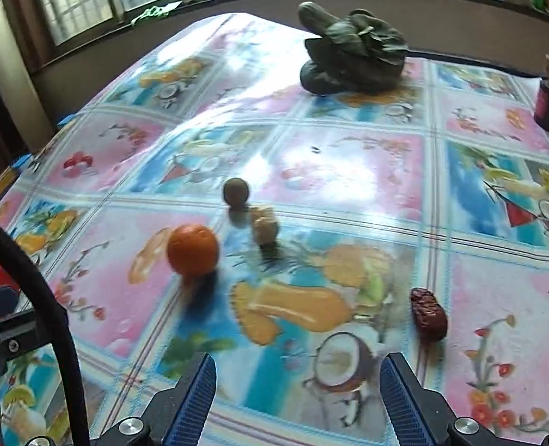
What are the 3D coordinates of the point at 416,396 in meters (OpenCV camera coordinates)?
(0.041, 0.049, 0.081)

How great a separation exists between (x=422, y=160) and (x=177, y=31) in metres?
1.383

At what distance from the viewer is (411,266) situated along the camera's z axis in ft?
0.627

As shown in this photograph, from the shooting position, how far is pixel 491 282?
0.170m

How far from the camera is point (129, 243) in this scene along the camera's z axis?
0.254 metres

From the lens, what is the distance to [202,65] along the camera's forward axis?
1.508 feet

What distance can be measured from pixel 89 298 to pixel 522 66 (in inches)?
55.99

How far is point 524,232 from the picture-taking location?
0.192 m

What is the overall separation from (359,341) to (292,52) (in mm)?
479

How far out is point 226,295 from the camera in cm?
19.9

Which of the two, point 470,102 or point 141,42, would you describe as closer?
point 470,102

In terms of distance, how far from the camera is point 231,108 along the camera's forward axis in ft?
1.342

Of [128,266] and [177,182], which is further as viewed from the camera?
[177,182]

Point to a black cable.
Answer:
(13, 251)

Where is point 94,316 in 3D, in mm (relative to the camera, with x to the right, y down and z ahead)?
(-127, 61, 205)

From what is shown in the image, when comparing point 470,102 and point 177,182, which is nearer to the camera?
point 177,182

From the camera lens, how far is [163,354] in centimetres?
17.5

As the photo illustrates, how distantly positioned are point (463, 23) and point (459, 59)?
0.692 meters
